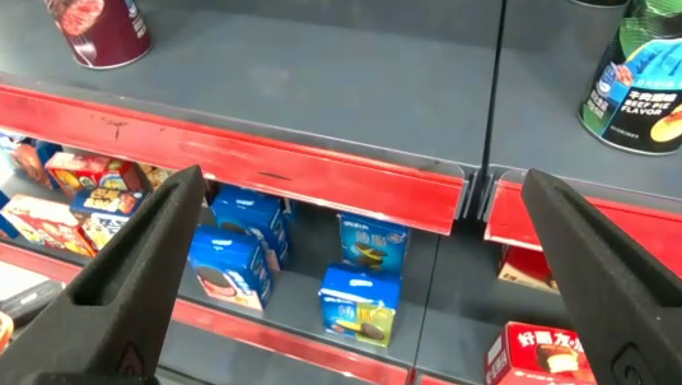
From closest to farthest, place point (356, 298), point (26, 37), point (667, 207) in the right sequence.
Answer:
point (667, 207), point (26, 37), point (356, 298)

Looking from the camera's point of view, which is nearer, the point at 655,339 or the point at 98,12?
the point at 655,339

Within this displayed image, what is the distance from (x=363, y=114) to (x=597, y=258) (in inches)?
8.48

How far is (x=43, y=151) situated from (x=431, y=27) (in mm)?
672

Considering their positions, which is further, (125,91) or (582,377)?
(582,377)

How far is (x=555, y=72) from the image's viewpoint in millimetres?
304

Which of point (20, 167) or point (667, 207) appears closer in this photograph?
point (667, 207)

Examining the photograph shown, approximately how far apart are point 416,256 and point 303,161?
39.4 cm

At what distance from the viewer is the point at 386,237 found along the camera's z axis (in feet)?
1.755

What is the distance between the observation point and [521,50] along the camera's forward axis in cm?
32.6

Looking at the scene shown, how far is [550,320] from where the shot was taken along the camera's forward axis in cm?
55.5

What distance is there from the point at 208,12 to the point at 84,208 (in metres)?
0.351

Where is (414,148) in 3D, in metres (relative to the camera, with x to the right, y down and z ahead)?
(0.046, -0.028, 0.265)

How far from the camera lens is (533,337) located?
44.6 centimetres

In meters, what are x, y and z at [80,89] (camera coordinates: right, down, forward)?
(-0.196, -0.077, 0.311)

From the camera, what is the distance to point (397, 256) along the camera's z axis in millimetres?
551

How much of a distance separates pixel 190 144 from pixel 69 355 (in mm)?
243

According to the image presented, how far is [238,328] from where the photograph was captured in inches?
23.39

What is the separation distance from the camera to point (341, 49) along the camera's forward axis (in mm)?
341

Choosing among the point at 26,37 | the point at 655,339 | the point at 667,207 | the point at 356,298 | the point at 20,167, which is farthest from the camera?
the point at 20,167

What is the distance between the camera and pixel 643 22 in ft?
0.673

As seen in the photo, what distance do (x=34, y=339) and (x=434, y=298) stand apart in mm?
557

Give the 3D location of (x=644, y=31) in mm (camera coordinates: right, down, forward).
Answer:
(149, -79, 205)
